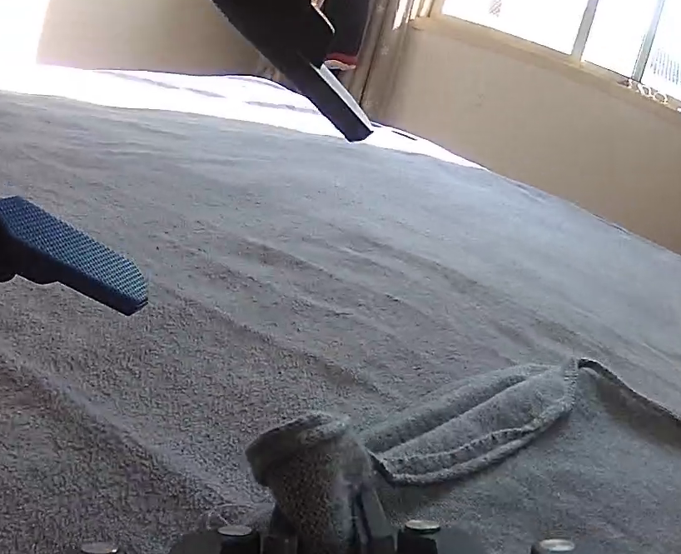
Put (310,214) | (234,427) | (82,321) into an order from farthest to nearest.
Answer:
(310,214) > (82,321) > (234,427)

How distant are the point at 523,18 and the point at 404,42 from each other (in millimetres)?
560

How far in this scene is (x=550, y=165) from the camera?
2.525 metres

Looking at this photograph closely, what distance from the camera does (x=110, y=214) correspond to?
42.3 centimetres

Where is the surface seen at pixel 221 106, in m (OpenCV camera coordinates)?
(-0.242, -0.356, 1.236)

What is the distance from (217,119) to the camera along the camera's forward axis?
1032 millimetres

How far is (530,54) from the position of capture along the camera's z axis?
98.24 inches

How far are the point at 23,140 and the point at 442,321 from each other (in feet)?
1.483

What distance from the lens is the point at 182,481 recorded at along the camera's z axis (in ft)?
0.644

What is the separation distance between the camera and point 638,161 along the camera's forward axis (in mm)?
2366

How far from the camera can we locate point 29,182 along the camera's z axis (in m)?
0.448

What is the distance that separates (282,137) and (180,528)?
0.919 meters

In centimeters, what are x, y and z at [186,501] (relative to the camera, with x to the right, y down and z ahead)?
(-5.0, 7.2, 18.8)

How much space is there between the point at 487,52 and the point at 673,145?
35.02 inches

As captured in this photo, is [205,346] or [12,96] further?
[12,96]

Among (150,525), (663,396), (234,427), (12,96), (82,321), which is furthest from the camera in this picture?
(12,96)

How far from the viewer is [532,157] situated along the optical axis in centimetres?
255.3

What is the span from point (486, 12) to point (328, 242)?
100.23 inches

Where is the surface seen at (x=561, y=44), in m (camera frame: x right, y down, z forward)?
(0.990, -1.068, 2.547)

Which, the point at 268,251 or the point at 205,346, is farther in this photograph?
the point at 268,251

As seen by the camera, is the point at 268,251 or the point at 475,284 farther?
the point at 475,284

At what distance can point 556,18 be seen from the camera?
8.304ft

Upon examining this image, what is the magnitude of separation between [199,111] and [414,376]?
2.866 feet
